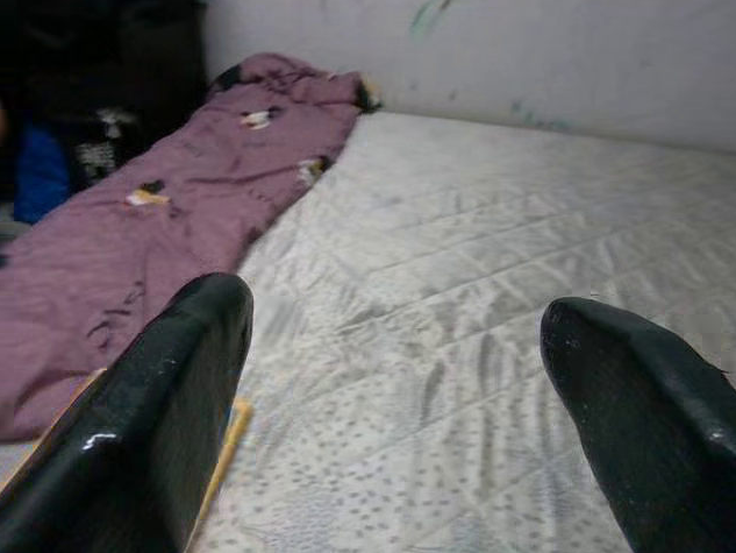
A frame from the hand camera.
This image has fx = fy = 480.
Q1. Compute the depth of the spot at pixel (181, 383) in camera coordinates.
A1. 66 mm.

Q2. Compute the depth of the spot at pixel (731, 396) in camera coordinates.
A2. 62 mm.

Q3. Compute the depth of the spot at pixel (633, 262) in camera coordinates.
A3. 807 mm.

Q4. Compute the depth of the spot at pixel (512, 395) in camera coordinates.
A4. 563 mm.

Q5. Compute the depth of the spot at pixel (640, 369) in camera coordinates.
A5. 70 mm.

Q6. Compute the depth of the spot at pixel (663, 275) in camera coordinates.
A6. 782 mm.

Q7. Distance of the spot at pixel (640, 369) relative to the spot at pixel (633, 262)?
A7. 847 mm.

